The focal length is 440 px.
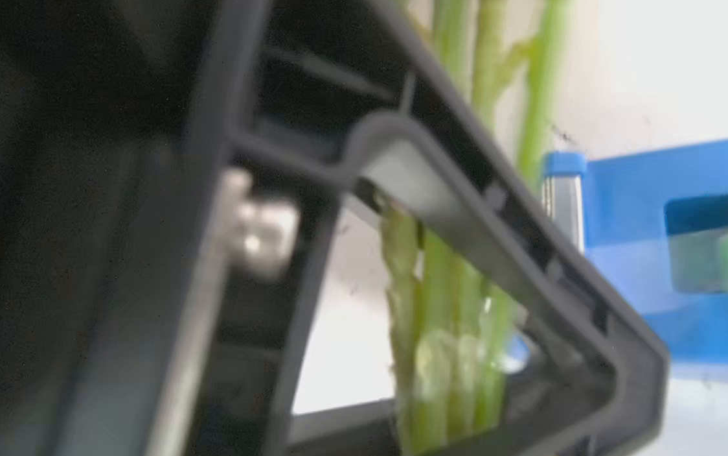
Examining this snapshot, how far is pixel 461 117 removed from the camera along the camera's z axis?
6.3cm

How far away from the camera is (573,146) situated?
147mm

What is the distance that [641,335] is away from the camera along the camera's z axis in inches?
2.88

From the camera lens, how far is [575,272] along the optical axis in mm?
70

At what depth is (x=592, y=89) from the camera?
0.151 meters

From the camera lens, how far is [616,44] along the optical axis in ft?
0.510
